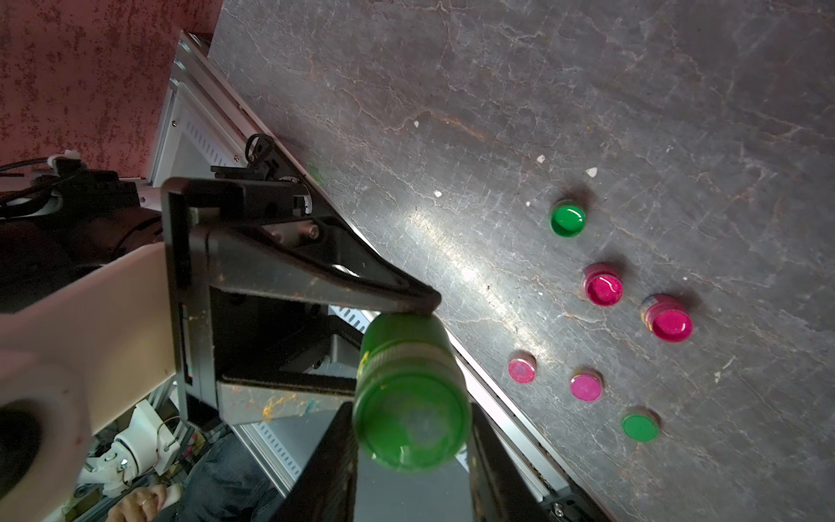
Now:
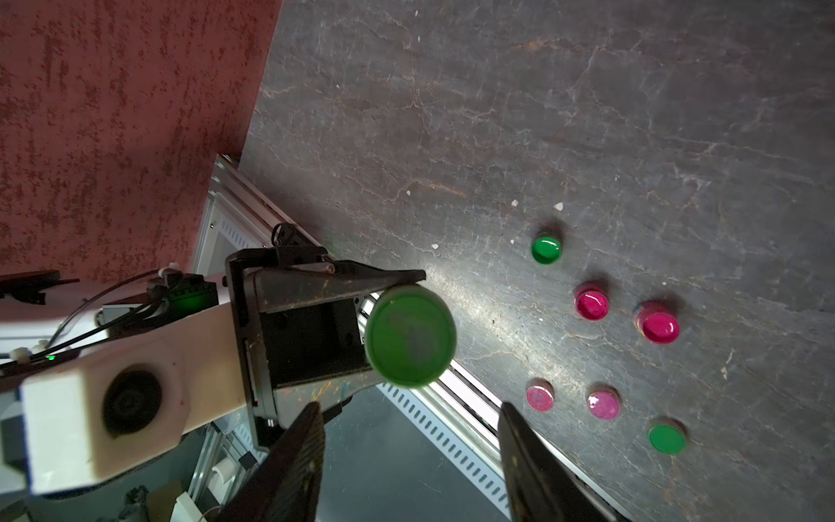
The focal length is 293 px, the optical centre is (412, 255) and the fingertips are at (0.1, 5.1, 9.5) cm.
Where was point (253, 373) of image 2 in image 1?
[190, 346]
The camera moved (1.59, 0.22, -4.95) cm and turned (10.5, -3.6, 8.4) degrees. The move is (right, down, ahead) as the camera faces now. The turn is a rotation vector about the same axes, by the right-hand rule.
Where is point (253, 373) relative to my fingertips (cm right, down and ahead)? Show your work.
In image 1: (190, 346)
Lens distortion: small
Without the rotation = (190, 346) rotated by (-10.5, 3.6, -8.4) degrees = (220, 436)
Parallax in y = 436 - 373 = 63 px
Pixels from centre = 436 - 255 = 181 px
Depth = (focal length * move down - pixels from centre * move ahead) / parallax = (293 * 0.22 - 181 * (-4.95)) / 63 = (64.46 - (-895.95)) / 63 = 960.41 / 63 = 15.2 cm
Right of the camera ≈ -8.2 cm
Down from the camera ≈ 5.7 cm
From the fingertips = (right, down, depth) - fingertips = (-8.2, 5.7, 15.2) - (0.1, 5.1, 9.5) = (-8.3, 0.6, 5.7) cm
Between the fingers? no
